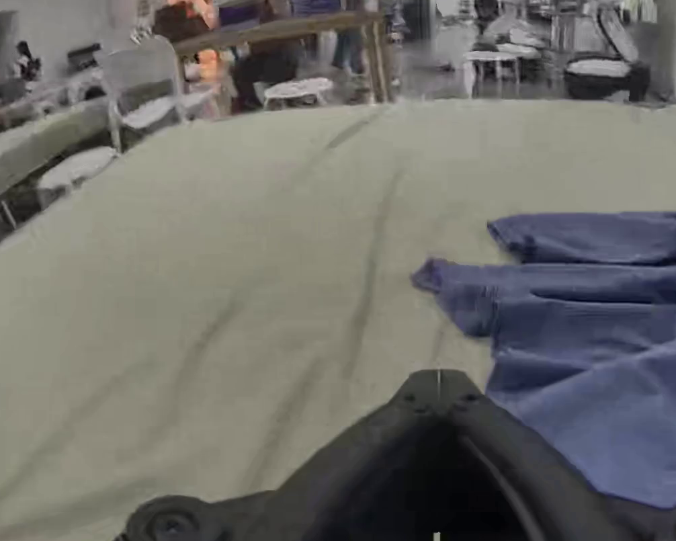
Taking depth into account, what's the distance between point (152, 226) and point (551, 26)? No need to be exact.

4451 millimetres

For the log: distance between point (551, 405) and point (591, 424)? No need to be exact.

31 millimetres

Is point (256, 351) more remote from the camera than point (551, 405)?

Yes

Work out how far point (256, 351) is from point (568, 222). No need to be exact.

353 millimetres

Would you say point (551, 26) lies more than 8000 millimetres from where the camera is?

No

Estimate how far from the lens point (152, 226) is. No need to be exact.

574 millimetres

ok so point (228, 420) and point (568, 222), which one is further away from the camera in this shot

Point (568, 222)

